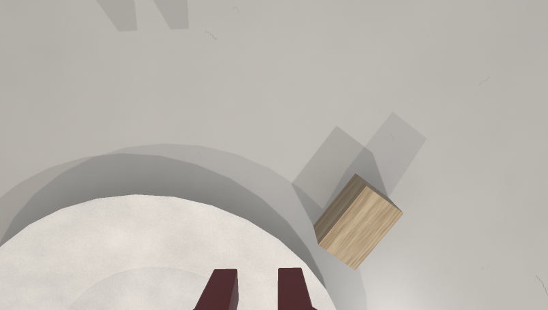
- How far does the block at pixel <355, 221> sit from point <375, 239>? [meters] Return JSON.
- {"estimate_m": 0.016}
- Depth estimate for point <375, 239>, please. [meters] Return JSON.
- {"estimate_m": 0.216}
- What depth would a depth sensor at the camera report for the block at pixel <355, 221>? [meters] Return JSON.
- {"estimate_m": 0.214}
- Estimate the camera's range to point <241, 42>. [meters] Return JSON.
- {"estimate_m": 0.222}
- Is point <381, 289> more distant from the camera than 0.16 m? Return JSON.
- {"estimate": true}
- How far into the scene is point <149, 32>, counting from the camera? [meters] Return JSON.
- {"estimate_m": 0.221}
